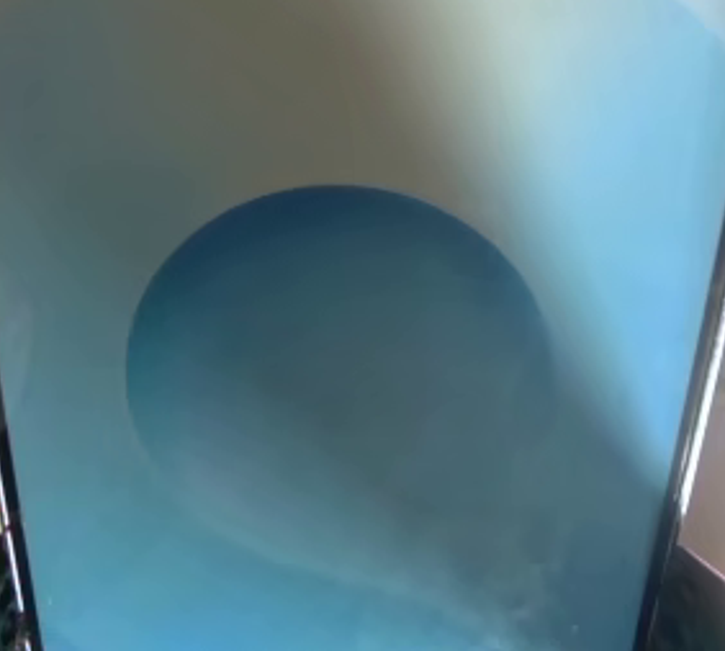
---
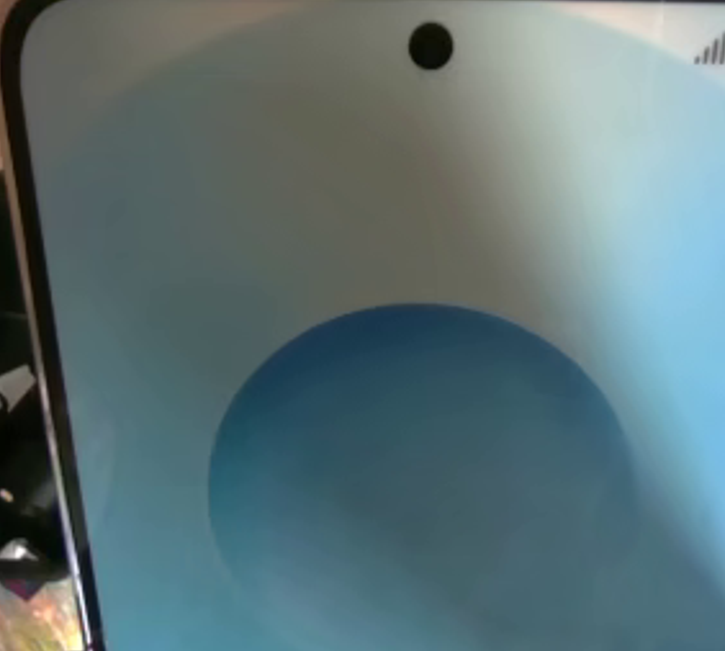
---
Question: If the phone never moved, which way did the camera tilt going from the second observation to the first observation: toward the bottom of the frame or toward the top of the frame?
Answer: toward the bottom of the frame

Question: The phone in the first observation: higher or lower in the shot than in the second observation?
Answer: higher

